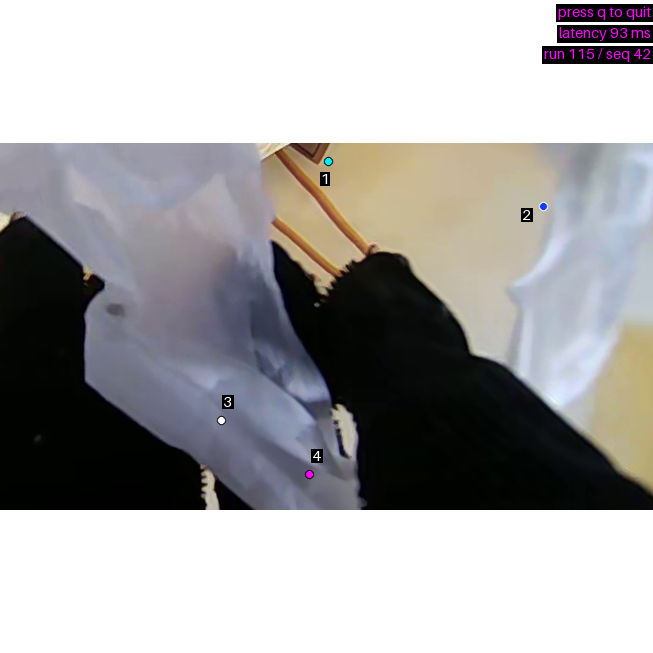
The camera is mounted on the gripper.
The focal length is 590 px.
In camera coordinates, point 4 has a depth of 3.9 inches.
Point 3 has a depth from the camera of 3.8 inches.
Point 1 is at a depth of 25.8 inches.
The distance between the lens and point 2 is 25.8 inches.
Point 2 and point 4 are 24.2 inches apart.
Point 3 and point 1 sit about 23.3 inches from each other.
